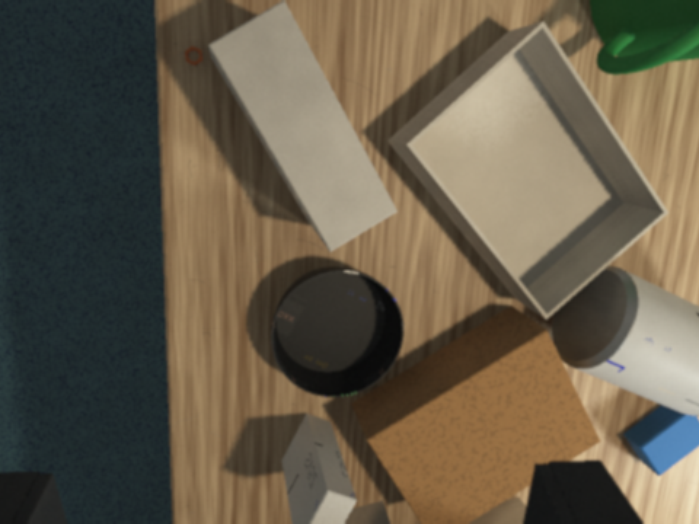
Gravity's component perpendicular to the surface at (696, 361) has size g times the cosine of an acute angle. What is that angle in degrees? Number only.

5

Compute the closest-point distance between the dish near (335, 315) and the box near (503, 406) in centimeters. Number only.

2.0

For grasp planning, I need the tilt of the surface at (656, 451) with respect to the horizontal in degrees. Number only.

1

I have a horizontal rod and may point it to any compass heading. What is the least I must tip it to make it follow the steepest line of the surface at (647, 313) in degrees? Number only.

29

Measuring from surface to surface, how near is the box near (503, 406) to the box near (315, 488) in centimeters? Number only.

2.0

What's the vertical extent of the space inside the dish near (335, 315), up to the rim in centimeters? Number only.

2.8

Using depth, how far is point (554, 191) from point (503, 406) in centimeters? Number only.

15.2

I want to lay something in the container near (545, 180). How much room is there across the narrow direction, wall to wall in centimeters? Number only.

10.0

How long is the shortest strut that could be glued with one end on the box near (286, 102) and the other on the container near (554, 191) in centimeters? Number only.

2.8

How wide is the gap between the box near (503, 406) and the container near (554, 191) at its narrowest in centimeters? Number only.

0.5

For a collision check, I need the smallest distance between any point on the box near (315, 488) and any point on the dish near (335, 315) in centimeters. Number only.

2.8

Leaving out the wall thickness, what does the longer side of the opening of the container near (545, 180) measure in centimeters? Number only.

14.6

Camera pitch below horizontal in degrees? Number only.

71

